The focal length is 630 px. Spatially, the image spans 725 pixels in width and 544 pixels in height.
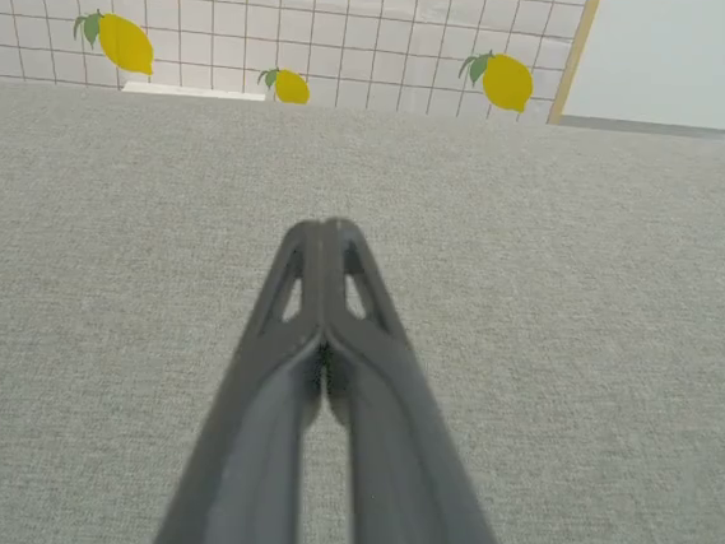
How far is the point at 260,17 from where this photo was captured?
0.882 m

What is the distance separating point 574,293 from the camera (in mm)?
308

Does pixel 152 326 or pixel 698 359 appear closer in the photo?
pixel 152 326

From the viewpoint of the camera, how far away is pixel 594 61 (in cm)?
113.6

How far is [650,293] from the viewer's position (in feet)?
1.040

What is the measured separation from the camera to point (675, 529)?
22.8 cm

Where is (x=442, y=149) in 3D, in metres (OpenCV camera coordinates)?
(0.053, -0.082, 0.412)

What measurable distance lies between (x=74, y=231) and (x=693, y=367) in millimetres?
288

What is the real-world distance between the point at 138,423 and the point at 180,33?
31.81 inches

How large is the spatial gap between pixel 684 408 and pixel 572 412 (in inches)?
1.90

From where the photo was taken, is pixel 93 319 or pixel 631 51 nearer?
pixel 93 319

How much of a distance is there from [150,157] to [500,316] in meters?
0.216

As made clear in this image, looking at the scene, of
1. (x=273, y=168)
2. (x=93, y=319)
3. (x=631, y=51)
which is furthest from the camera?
(x=631, y=51)

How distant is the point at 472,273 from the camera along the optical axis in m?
0.309

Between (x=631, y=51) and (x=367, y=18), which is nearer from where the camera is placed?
(x=367, y=18)

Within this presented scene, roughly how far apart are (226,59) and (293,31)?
115 mm

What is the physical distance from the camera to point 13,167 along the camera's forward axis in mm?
330

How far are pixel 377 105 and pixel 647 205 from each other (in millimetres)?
660

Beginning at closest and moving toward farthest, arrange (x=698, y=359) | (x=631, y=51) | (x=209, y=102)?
(x=698, y=359) < (x=209, y=102) < (x=631, y=51)

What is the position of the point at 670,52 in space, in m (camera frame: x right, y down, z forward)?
(0.559, -0.399, 1.136)

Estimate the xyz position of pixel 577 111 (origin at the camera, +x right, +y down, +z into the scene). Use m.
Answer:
(0.411, -0.310, 1.202)

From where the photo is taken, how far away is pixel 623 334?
0.960ft

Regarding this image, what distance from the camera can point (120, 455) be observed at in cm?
21.5
